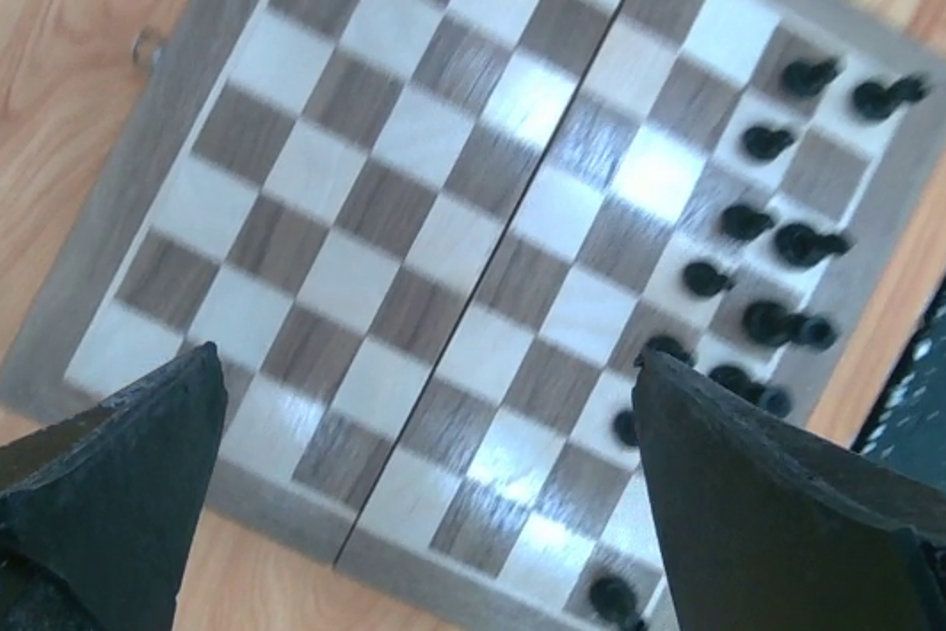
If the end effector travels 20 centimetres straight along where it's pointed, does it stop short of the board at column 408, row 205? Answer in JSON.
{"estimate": false}
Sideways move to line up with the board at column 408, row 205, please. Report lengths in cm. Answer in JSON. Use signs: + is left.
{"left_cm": 0.9}
